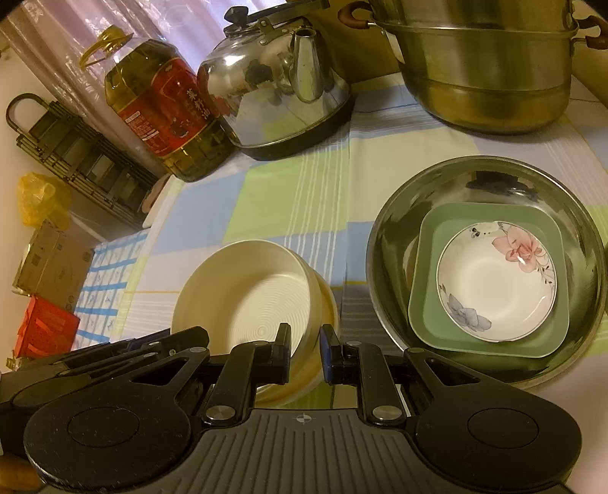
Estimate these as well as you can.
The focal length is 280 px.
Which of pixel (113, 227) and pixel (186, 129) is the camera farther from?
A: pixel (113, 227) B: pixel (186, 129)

A

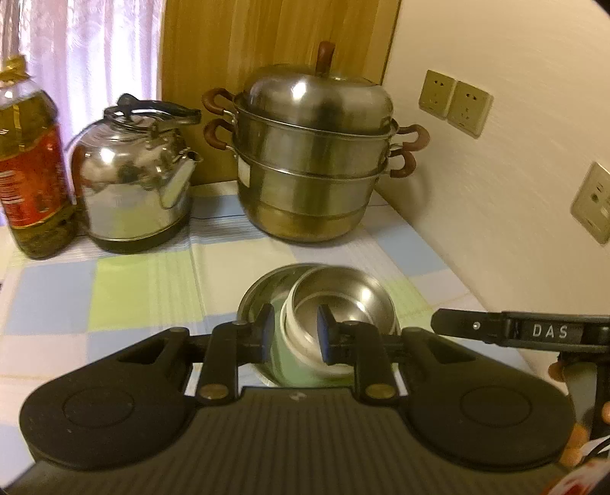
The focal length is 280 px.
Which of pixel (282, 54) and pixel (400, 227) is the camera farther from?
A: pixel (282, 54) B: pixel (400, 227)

B

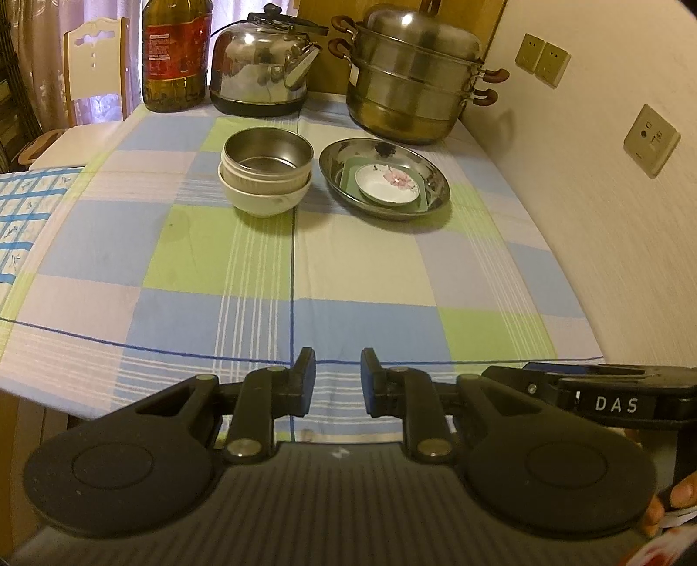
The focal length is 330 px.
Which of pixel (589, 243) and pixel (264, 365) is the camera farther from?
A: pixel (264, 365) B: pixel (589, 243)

B

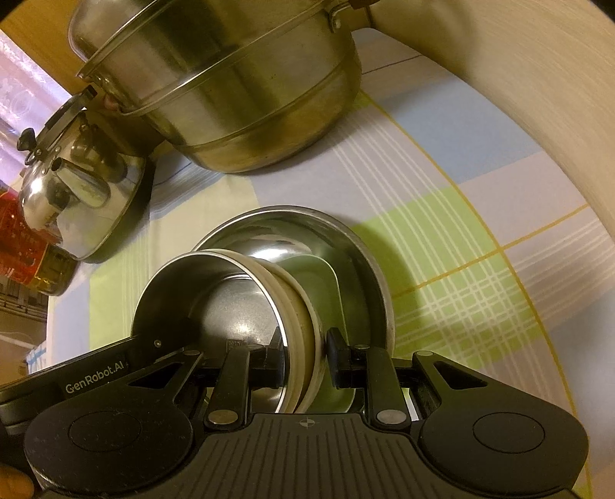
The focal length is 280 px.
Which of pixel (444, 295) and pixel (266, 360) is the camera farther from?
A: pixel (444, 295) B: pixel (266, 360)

A

